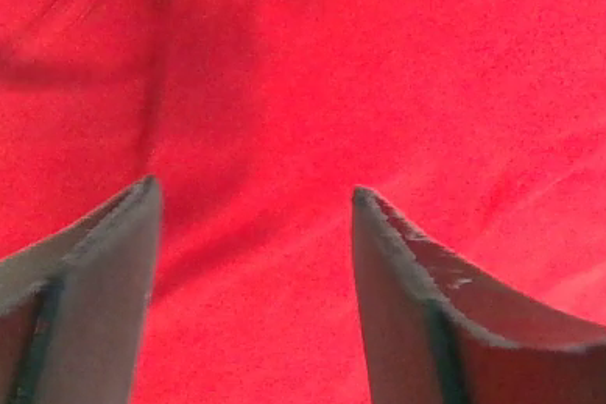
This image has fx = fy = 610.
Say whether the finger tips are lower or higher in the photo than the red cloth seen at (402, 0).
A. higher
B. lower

B

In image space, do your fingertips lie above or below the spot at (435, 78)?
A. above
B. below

B

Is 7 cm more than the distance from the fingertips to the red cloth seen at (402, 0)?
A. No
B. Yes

A

